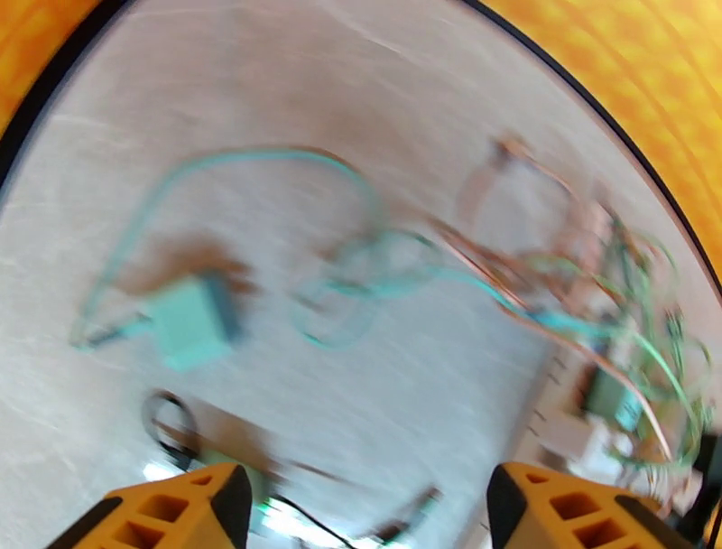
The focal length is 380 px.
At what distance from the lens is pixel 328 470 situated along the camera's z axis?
22.3cm

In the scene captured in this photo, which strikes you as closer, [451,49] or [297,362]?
[297,362]

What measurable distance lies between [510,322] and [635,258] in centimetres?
19.1

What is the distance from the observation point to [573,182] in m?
0.284

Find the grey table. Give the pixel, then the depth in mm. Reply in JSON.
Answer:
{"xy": [361, 108], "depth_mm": 229}

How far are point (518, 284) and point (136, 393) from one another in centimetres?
26.9

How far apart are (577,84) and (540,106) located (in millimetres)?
92

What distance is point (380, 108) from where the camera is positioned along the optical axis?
23.3 centimetres

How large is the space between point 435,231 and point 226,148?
0.143 m

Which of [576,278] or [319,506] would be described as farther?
[576,278]

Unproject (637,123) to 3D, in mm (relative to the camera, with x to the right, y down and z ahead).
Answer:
(303, -184, 297)

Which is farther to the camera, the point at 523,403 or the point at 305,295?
the point at 523,403

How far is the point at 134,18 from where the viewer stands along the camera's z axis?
0.591 ft

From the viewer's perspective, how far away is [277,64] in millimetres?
214

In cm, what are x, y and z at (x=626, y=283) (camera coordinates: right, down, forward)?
(26.2, -0.7, 30.7)

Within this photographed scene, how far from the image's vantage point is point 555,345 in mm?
274

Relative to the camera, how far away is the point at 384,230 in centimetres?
23.3

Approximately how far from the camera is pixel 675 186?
1.105ft
